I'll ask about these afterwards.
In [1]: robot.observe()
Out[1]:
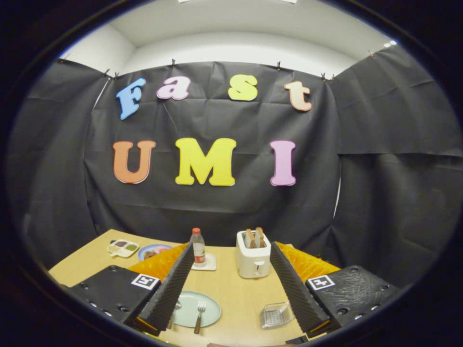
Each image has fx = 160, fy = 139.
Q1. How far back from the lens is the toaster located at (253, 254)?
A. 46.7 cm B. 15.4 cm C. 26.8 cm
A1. A

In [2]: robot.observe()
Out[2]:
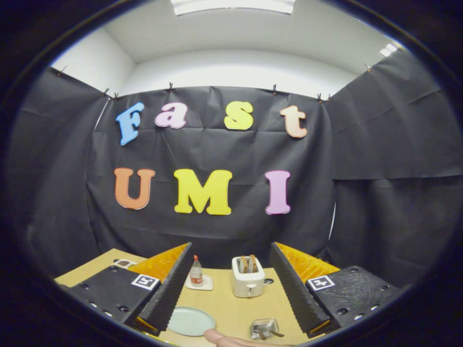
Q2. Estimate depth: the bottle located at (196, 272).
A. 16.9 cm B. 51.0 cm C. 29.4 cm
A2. B

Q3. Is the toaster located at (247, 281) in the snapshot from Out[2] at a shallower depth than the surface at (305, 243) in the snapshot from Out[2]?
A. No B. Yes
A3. B

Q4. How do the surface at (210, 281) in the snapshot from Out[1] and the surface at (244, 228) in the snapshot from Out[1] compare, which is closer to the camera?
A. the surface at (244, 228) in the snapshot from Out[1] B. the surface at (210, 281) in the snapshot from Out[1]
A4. B

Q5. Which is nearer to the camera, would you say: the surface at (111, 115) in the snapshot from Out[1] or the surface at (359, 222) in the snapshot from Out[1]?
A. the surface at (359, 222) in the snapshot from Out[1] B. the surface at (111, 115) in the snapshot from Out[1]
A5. A

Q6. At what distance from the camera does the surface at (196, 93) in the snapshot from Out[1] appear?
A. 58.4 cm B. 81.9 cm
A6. B

